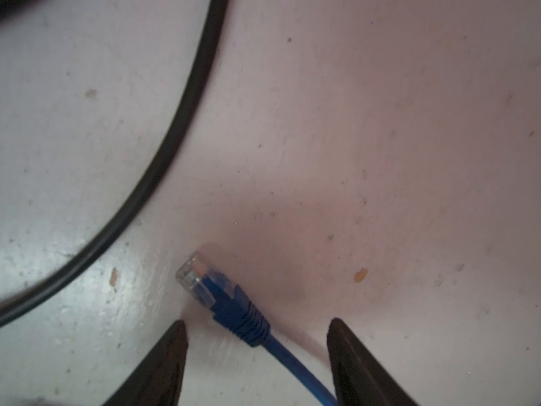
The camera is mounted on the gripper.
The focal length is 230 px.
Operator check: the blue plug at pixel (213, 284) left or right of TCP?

left

